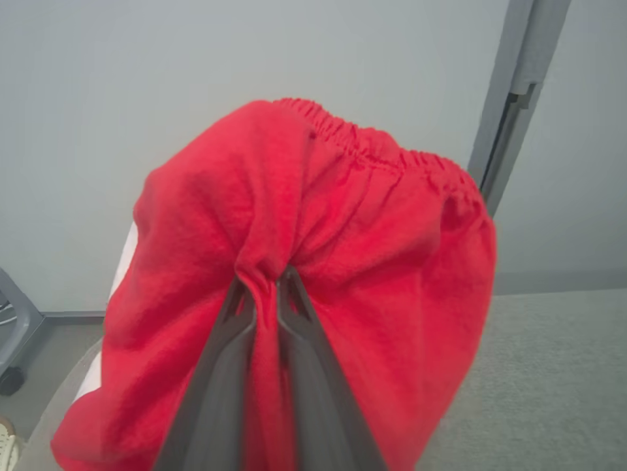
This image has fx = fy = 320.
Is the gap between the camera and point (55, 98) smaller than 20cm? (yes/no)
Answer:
No.
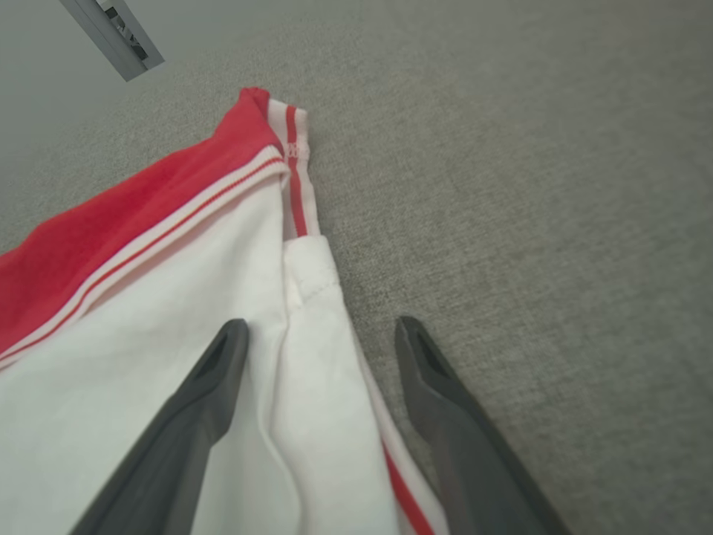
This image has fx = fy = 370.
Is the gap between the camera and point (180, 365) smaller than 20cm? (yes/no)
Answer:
Yes.
